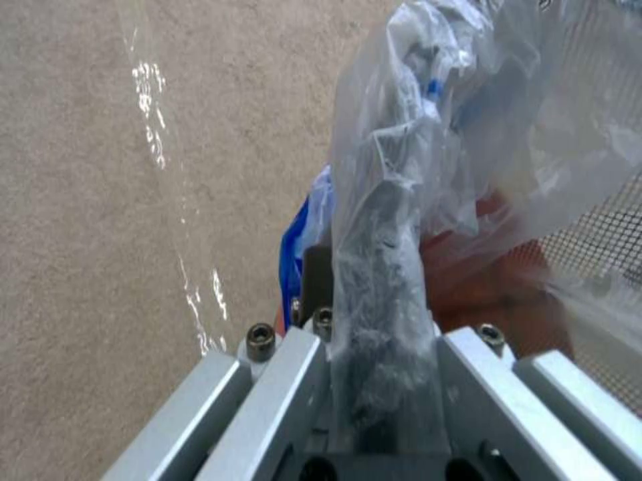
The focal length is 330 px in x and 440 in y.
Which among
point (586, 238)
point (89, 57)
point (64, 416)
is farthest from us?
point (89, 57)

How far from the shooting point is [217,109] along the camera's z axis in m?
0.505

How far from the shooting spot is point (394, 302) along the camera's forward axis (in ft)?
0.314

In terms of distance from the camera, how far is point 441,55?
4.49 inches

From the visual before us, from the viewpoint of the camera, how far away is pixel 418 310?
0.312 feet

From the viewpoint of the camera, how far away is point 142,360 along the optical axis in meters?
0.374

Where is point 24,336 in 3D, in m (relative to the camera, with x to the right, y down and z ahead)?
(-0.330, 0.080, 0.358)

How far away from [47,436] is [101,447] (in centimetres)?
5.3

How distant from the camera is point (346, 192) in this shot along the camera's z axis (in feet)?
0.370

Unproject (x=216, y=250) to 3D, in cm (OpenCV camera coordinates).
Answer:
(-14.2, 1.1, 43.8)

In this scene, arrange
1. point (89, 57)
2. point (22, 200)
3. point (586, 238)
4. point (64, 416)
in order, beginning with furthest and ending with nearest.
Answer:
point (89, 57), point (22, 200), point (64, 416), point (586, 238)

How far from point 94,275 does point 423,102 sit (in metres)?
0.424

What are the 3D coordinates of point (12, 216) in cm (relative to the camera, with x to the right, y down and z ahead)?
(-38.0, -2.2, 39.7)

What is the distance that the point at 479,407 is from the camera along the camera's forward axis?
0.076 metres

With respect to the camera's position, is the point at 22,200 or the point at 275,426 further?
the point at 22,200

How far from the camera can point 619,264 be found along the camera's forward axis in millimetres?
183

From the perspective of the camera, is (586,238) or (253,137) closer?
(586,238)

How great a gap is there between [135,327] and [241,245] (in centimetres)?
14.7

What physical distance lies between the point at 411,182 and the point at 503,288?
139 millimetres

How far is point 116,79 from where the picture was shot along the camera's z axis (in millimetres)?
485

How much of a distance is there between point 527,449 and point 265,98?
1.723ft

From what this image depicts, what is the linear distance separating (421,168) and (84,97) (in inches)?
21.10

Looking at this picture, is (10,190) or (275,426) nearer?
(275,426)
